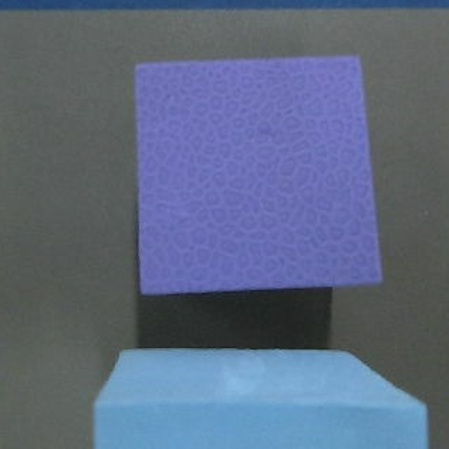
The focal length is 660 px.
**How wide does the purple block at <256, 172> measure?
(A) 29 mm
(B) 60 mm**
(B) 60 mm

**how far away is the purple block at <256, 172> from the camera in this shot
(A) 169 mm
(B) 90 mm**
(A) 169 mm

**What's the 3D distance the purple block at <256, 172> to the blue block at <259, 419>?
(A) 62 mm
(B) 120 mm
(C) 231 mm
(D) 445 mm**
(A) 62 mm

